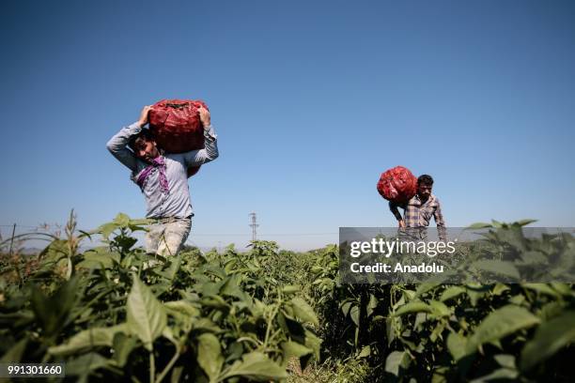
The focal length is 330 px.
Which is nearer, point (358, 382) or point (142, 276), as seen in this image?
point (142, 276)

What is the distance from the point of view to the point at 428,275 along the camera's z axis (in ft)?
8.07

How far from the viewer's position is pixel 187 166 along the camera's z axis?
359 cm

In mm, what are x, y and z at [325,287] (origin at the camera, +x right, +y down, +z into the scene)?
(364, 921, 3203)

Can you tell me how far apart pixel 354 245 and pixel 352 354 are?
4.04 feet

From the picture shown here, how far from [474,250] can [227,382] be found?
5.53 feet

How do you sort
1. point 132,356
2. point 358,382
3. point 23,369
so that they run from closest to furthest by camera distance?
point 23,369, point 132,356, point 358,382

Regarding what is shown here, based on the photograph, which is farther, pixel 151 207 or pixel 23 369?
pixel 151 207

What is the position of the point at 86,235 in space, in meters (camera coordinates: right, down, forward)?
(-0.87, 0.19, 1.45)

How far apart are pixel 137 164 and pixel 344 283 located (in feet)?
7.70

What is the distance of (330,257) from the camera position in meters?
3.52

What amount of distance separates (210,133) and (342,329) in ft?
8.20

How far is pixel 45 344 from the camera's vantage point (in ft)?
2.61

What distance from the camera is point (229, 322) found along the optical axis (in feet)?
3.70

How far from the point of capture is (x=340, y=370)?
3.05m

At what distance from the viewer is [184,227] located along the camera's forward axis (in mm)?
3426

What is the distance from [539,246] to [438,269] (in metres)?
1.34

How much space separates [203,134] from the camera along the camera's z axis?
340 centimetres

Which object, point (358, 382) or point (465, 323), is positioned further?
point (358, 382)

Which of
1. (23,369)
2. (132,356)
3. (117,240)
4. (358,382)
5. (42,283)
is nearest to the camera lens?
(23,369)

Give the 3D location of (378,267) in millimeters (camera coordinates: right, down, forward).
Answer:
(712, 594, 2631)

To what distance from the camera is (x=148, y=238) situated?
3.31 metres

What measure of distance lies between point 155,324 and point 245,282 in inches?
47.7
